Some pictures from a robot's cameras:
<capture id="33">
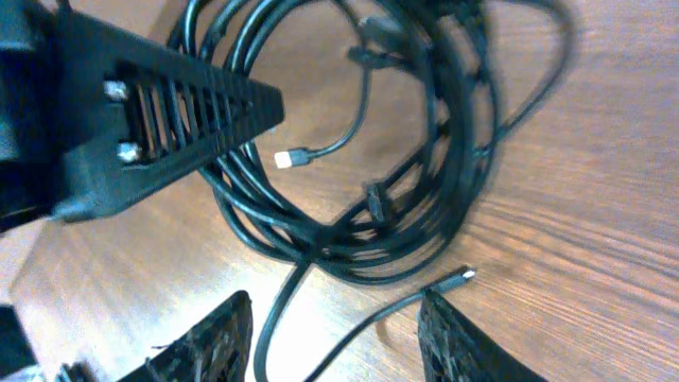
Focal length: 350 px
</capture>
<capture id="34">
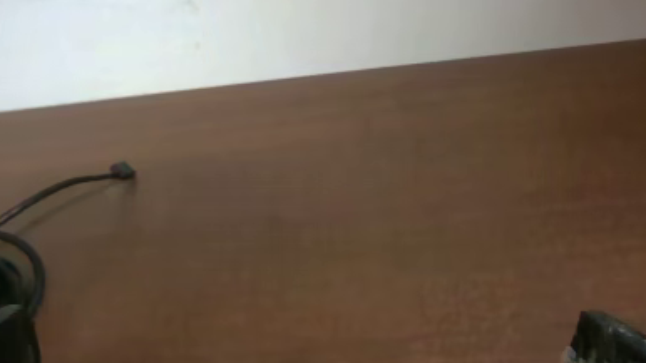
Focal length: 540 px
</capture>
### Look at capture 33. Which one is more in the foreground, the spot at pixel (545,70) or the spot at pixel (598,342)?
spot at pixel (598,342)

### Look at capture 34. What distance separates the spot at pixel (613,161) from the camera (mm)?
434

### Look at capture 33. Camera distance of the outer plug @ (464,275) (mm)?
244

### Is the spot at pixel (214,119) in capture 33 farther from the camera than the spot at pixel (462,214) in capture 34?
No

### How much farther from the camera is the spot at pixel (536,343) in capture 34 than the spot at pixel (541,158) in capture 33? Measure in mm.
54

